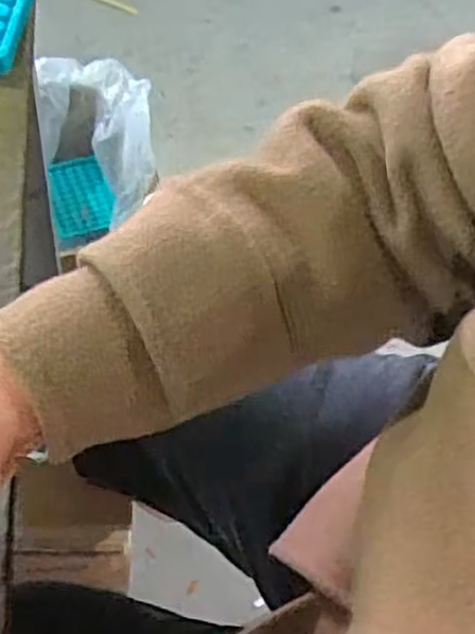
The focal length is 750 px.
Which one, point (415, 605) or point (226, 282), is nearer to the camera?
point (415, 605)

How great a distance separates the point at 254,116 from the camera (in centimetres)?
154.3

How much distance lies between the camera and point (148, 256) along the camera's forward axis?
0.851 ft

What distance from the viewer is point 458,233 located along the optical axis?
285 millimetres

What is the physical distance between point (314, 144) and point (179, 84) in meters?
1.310

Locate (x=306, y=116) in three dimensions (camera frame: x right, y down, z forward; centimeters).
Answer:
(2.7, -7.9, 30.5)

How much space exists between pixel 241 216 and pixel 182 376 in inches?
2.55

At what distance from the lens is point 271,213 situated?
11.42 inches

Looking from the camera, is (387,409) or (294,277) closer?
(294,277)

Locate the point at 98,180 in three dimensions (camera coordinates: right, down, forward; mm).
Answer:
(-204, -199, 1096)

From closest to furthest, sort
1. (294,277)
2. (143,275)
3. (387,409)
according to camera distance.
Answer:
1. (143,275)
2. (294,277)
3. (387,409)

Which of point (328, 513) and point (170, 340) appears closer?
point (170, 340)

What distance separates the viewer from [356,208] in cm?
29.2

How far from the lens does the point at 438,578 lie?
0.771ft

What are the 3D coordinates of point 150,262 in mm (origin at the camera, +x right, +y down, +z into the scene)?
(-30, -19, 259)

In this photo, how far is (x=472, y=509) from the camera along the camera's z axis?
251mm

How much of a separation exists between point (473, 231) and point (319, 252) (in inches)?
2.19

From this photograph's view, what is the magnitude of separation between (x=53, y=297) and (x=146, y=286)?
1.25 inches

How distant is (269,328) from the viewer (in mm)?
282

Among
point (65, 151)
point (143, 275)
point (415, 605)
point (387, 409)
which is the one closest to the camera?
point (415, 605)

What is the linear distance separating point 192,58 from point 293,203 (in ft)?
4.502

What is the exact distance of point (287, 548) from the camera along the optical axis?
0.394 meters
